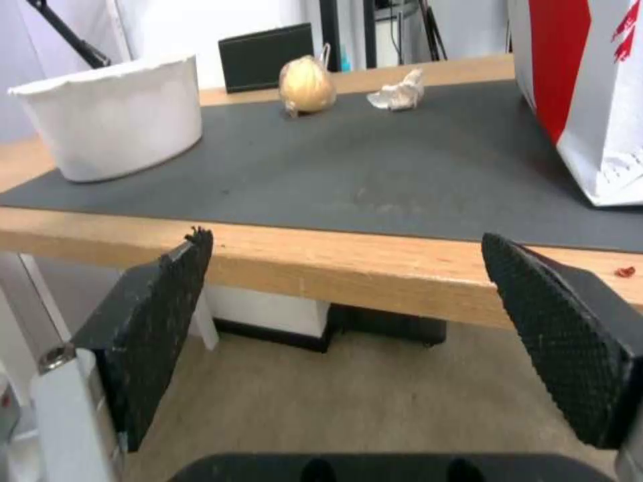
Input: depth from camera for the spot at (20, 24)
Use cm.
Output: Its depth is about 95.3 cm.
Input: closest to cam between the spot at (136, 225) and the crumpled tissue @ (400, 92)?
Output: The spot at (136, 225), I think.
Input: Where along the depth axis is the spot at (464, 360), counting from the camera, in cm?
Output: 114.5 cm or so.
